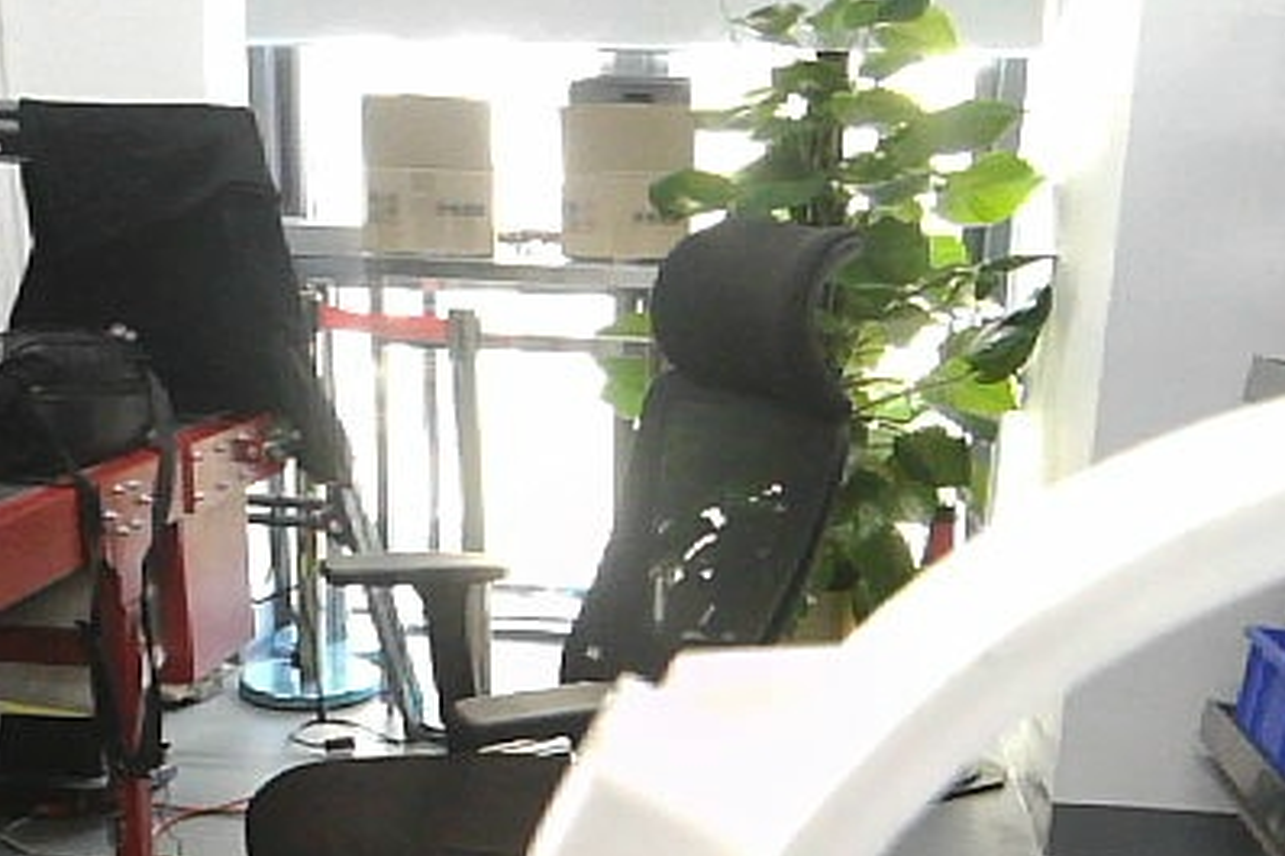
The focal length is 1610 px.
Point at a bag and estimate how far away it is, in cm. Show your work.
Location: (46, 405)
Endpoints: (46, 331), (46, 476)
Apparent size = 476 - 331 = 145 px
True size: about 17.8 cm
Depth = focal length * true size / apparent size = 1610 * 17.8 / 145 = 197.6 cm
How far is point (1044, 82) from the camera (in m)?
3.027
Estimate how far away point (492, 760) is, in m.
2.057
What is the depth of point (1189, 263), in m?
2.340
